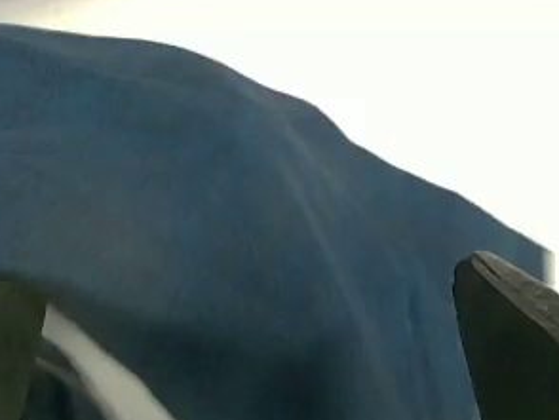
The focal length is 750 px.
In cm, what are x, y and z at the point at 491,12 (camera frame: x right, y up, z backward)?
(16.3, 15.2, -56.3)

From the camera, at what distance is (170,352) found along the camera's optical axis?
15.6 centimetres

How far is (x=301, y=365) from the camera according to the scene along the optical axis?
0.543 feet

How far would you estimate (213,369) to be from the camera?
0.159 metres

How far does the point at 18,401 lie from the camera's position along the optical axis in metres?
0.133

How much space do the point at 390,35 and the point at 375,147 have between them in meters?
0.091

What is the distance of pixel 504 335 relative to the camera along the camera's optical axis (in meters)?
0.117

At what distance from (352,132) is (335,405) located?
1.200 ft

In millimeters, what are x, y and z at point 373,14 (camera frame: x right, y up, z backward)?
(70, 145, -545)

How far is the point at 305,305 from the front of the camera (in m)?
0.168

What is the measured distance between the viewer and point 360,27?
54.0 centimetres

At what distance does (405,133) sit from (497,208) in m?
0.083

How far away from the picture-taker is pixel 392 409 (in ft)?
0.579

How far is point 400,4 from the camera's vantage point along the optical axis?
55.1 centimetres

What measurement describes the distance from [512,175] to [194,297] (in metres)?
0.420

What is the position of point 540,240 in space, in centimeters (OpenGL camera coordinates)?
(18.4, -2.1, -52.5)
